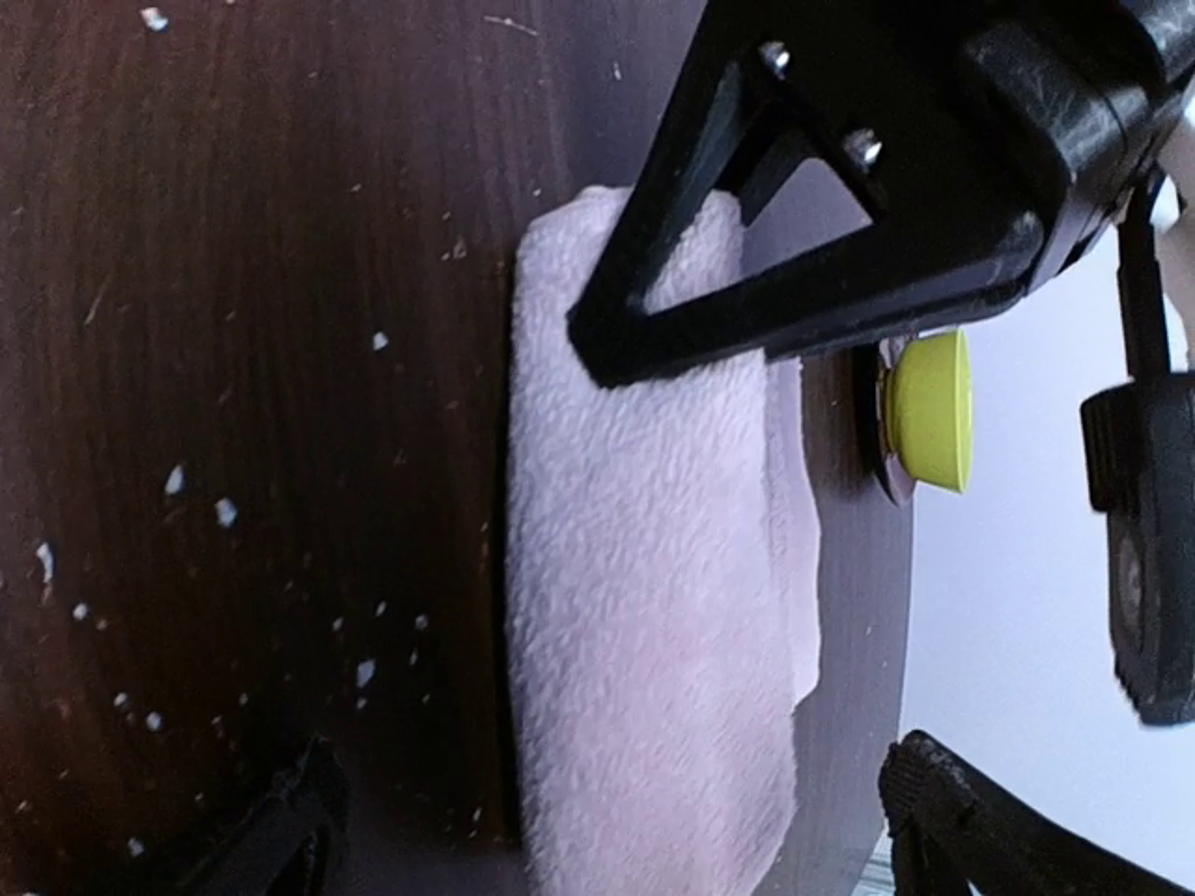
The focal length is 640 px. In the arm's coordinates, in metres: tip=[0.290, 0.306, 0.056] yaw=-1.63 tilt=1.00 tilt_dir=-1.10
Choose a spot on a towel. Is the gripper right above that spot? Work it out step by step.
Towel: pixel (661, 540)
Spot straight below the gripper: (549, 759)
Gap right in the image ≈ 0.013 m
Gap up in the image ≈ 0.039 m
Image right, in the arm's axes = (cos(yaw), sin(yaw)) = (cos(-1.63), sin(-1.63)) = (-0.059, -0.998)
Image up, in the arm's axes = (-sin(yaw), cos(yaw)) = (0.998, -0.059)
Move = gap right × image right + gap up × image up = 0.013 × (-0.059, -0.998) + 0.039 × (0.998, -0.059) = (0.038, -0.015) m
Target = tip + move = (0.290, 0.306) + (0.038, -0.015) = (0.328, 0.291) m
Length of the move = √(0.038² + (-0.015)²) = 0.041 m
Lined up (within 0.02 m)? 0.041 ≥ 0.02, so no
